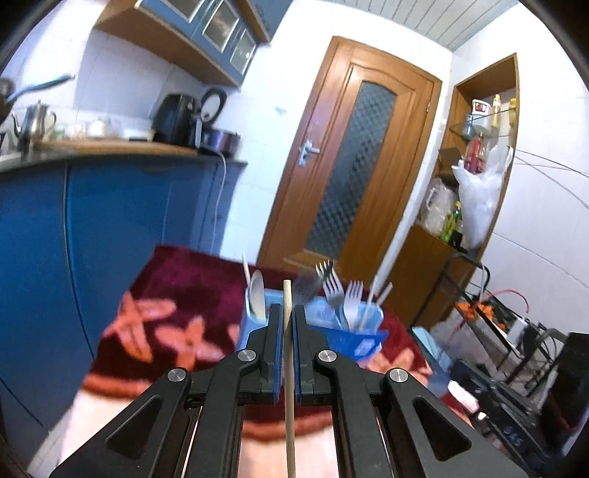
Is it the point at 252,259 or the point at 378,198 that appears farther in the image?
the point at 252,259

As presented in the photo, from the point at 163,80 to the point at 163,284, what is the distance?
1.267 m

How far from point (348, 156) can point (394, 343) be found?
1.246 m

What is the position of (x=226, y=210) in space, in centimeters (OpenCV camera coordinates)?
(-42.8, -28.1, 150.0)

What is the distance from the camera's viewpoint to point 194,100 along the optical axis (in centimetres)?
87.8

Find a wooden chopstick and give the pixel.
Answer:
(289, 386)

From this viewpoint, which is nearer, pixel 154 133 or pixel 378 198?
pixel 154 133

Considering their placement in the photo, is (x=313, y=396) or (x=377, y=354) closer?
(x=313, y=396)

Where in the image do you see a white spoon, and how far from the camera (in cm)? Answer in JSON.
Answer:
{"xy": [257, 296], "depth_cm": 25.1}

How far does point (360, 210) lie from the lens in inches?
57.37

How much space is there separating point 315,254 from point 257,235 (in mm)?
438

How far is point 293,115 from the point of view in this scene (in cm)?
131.3

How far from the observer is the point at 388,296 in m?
1.312

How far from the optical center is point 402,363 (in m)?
0.377

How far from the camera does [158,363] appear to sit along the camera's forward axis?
240 mm

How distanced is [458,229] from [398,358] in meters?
0.863

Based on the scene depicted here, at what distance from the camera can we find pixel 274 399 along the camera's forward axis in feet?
0.222

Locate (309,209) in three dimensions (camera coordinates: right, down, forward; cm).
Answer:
(13.4, -27.7, 149.0)

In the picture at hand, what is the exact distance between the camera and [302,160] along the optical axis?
1384 millimetres
